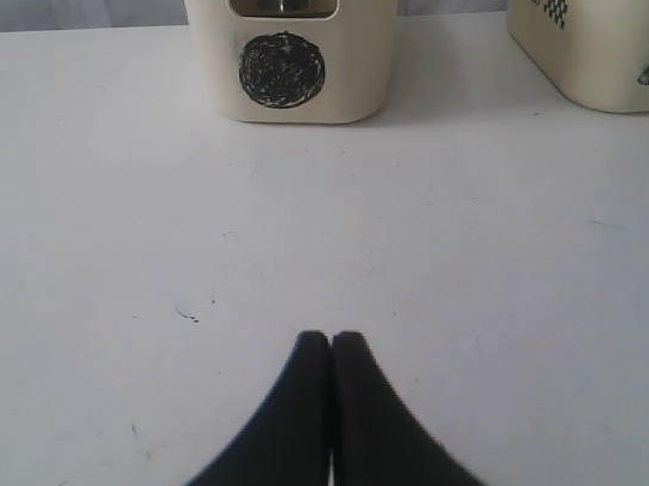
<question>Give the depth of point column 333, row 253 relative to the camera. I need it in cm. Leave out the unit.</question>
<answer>36.9</answer>
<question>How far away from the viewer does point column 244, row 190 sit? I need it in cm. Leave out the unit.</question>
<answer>42.3</answer>
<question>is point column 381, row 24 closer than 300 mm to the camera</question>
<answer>No</answer>
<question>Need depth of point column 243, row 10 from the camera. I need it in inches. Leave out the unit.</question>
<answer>16.8</answer>
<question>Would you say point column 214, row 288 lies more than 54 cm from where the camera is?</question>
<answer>No</answer>
